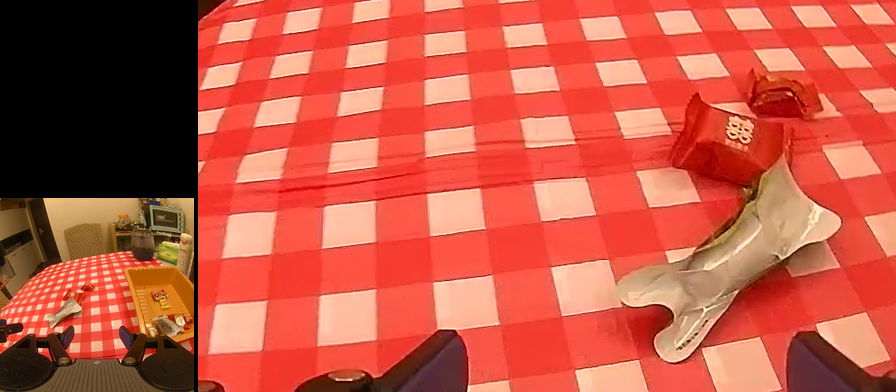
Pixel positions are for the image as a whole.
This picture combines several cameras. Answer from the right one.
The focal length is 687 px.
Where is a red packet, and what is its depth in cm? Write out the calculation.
Location: (729, 138)
Edges: (680, 130), (778, 160)
Size in pixels = √((778 − 680)² + (160 − 130)²) = 102 px
Real size ≈ 5.5 cm
Distance from the camera = focal length × real size / size in pixels = 687 × 5.5 / 102 = 37.0 cm
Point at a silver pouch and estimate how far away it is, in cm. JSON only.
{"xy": [729, 263], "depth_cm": 29.3}
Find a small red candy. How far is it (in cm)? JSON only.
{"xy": [781, 92], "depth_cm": 40.1}
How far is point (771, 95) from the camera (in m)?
0.401
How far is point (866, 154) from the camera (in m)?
0.384
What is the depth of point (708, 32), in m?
0.475
